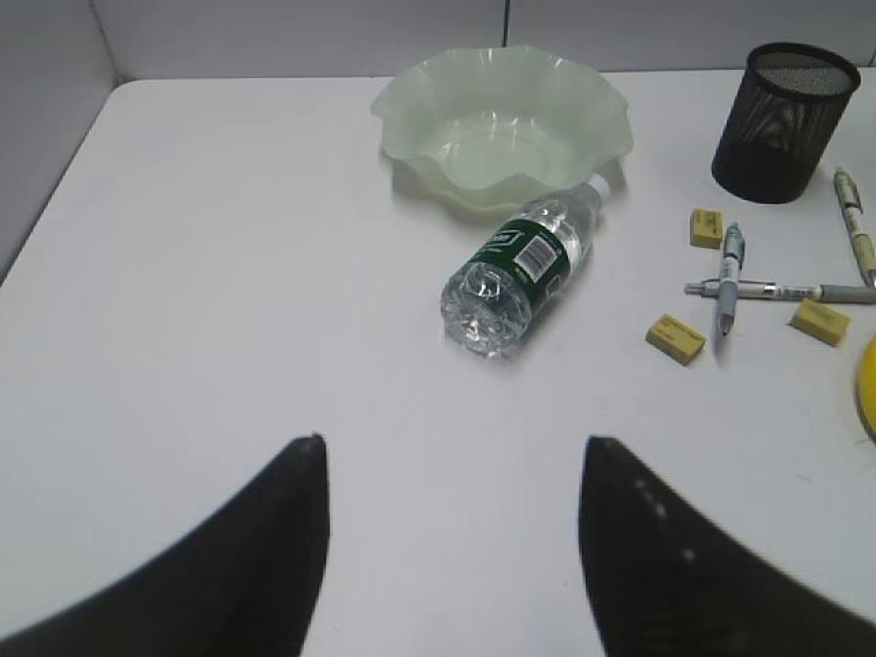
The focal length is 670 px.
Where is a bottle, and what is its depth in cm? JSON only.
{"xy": [520, 267], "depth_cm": 42.1}
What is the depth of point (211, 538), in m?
0.084
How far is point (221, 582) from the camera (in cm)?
7.4
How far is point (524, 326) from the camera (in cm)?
42.1
